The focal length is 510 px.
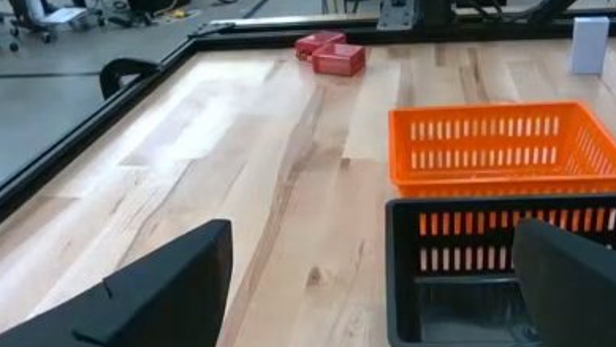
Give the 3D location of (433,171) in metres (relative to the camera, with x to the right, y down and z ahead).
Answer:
(0.104, -0.002, 0.422)

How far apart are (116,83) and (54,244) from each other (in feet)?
1.11

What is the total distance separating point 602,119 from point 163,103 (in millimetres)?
485

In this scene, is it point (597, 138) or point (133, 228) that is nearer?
point (597, 138)

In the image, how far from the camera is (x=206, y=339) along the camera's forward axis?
93 mm

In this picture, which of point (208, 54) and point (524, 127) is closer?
point (524, 127)

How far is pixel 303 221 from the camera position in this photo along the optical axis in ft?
1.30

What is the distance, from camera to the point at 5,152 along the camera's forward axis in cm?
239.3

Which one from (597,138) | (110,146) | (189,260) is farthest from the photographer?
(110,146)

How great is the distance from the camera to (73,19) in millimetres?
3962

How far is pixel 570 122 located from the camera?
38.3cm

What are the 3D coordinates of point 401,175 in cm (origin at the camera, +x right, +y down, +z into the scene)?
(6.8, 0.1, 37.3)

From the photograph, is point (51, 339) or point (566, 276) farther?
point (566, 276)

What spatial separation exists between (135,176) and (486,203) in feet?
1.07

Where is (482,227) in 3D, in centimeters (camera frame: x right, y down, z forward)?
(10.5, 3.2, 30.7)

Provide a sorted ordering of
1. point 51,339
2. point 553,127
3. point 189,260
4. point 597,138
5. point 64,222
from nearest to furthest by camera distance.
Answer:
point 51,339, point 189,260, point 597,138, point 553,127, point 64,222

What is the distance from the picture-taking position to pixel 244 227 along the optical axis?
0.40 meters

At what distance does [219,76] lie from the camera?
692mm

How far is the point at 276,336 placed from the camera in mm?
304

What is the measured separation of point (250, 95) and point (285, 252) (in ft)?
0.98

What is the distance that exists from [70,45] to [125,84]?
355.1 cm

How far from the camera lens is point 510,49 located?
0.66 metres

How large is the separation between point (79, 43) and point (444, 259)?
402.3 centimetres
